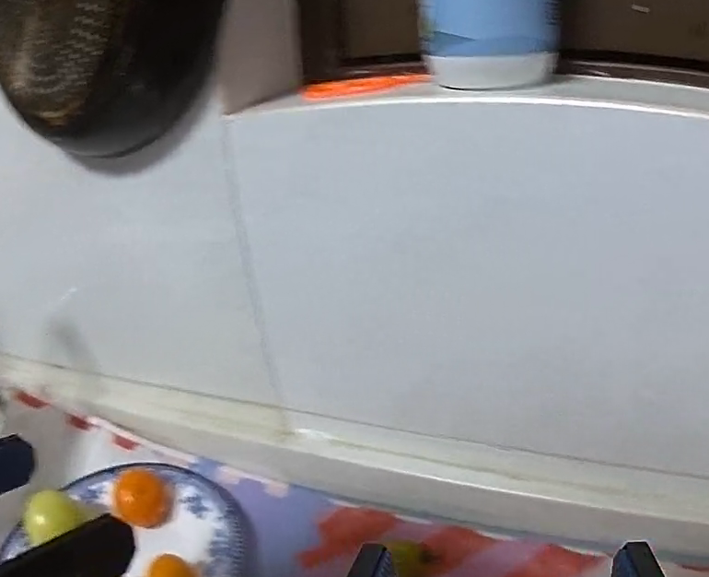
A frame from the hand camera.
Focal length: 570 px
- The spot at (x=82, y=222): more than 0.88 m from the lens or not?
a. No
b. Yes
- a.
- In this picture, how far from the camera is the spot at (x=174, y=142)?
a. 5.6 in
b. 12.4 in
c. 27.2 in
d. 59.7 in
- b.
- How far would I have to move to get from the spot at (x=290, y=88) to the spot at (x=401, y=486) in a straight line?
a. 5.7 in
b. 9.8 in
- b.
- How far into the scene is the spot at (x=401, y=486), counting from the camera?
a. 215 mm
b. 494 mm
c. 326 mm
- c.
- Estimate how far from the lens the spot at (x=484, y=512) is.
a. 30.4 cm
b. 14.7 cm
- a.
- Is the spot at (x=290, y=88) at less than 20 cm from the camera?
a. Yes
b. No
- b.
